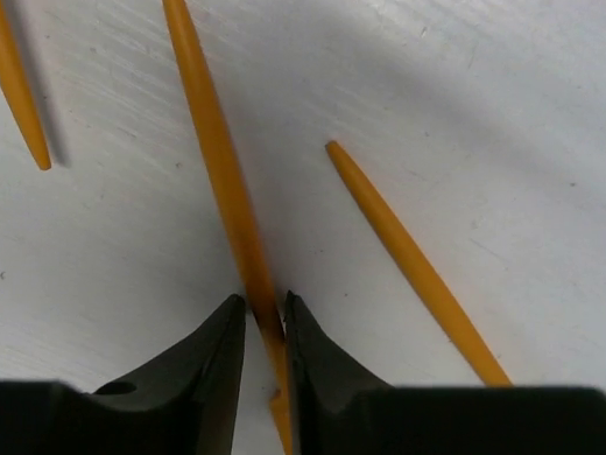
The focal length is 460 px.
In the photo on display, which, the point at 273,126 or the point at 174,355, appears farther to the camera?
the point at 273,126

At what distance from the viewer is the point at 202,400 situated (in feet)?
0.252

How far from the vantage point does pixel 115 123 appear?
0.400 feet

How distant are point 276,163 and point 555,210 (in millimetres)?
82

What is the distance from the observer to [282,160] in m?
0.127

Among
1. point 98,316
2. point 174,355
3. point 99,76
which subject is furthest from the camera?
point 98,316

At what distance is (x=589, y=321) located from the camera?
0.502ft

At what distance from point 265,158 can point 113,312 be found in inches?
2.93

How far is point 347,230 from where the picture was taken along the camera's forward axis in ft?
0.450

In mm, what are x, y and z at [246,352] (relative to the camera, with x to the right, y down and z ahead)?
(-20, 44, 158)

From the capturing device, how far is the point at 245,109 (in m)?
0.121

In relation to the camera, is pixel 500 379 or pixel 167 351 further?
pixel 500 379

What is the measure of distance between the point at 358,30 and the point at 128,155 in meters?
0.069

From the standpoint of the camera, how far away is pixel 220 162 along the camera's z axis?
0.408ft

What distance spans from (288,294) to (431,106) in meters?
0.068

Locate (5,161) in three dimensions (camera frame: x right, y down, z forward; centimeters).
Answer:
(-8.4, -1.9, 12.6)

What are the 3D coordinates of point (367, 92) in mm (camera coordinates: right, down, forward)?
(16, -34, 120)

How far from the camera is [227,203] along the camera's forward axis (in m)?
0.129

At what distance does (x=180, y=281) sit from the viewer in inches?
5.68

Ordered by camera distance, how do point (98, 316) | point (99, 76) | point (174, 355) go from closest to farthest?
point (174, 355) < point (99, 76) < point (98, 316)

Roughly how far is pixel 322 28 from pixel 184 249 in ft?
0.240

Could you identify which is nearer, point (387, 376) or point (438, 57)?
point (438, 57)

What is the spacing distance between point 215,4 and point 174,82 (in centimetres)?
2.1
